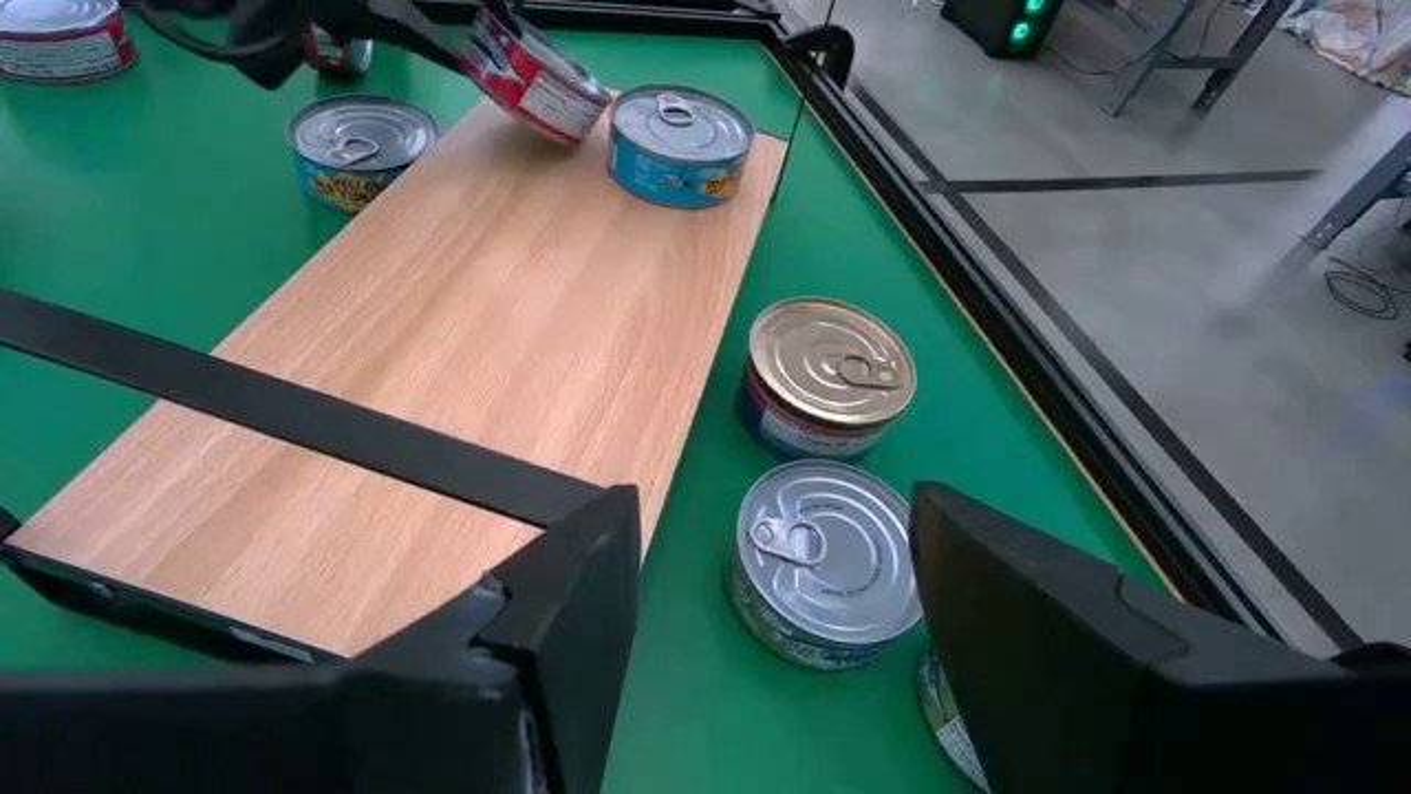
the blue tin at 680,144 real width (inches) = 3.1
the silver-lidded tin at 827,552 depth from viewpoint (inches) = 12.0
